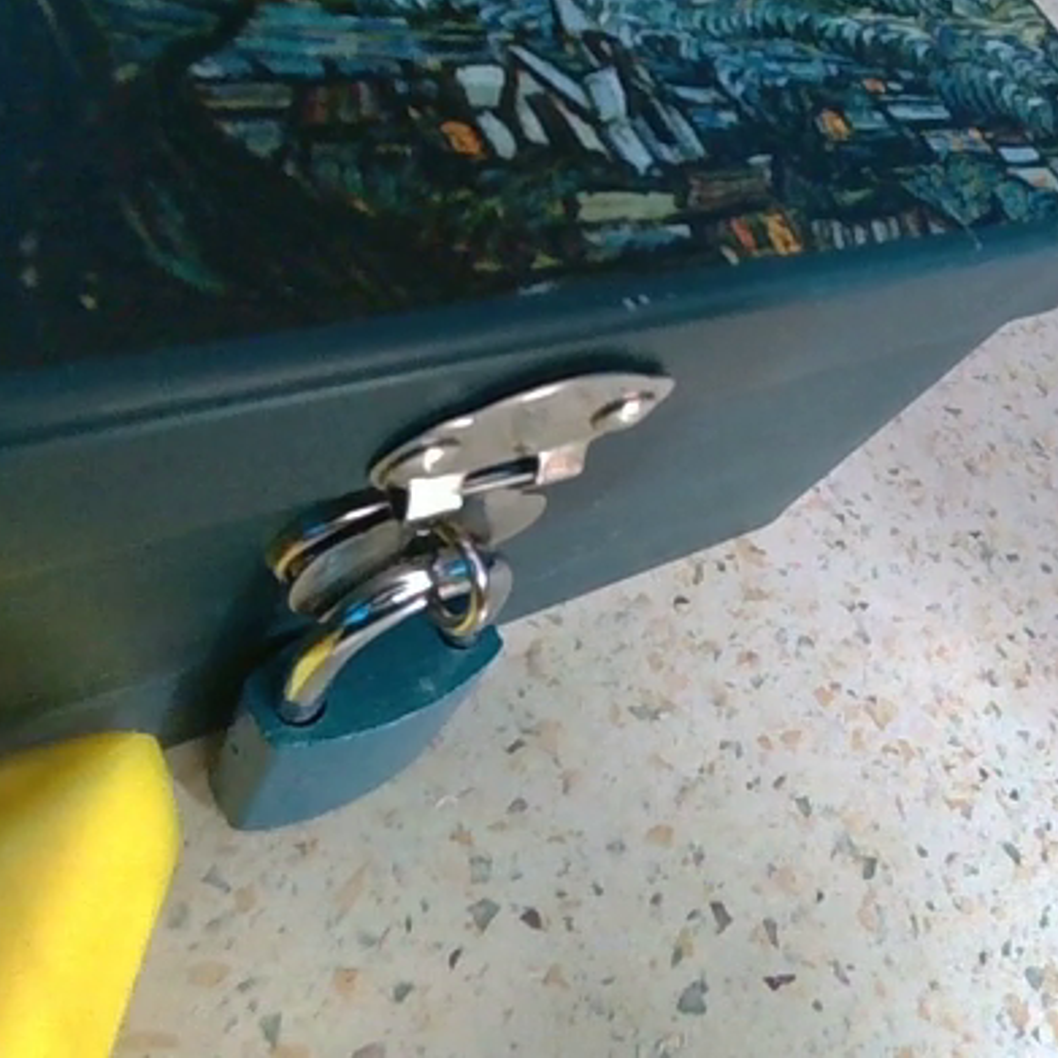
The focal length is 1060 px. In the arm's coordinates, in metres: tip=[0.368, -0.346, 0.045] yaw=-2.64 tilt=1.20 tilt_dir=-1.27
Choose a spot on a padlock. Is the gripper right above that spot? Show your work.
Padlock: pixel (345, 707)
Spot straight below the gripper: (503, 882)
Gap right in the picture ≈ -0.025 m
Gap up in the picture ≈ 0.006 m
Picture right, in the arm's axes = (cos(yaw), sin(yaw)) = (cos(-2.64), sin(-2.64)) = (-0.877, -0.481)
Picture up, in the arm's axes = (-sin(yaw), cos(yaw)) = (0.481, -0.877)
Move = gap right × picture right + gap up × picture up = -0.025 × (-0.877, -0.481) + 0.006 × (0.481, -0.877) = (0.025, 0.007) m
Target = tip + move = (0.368, -0.346) + (0.025, 0.007) = (0.393, -0.339) m
Length of the move = √(0.025² + 0.007²) = 0.026 m
Lined up (within 0.02 m)? 0.026 ≥ 0.02, so no
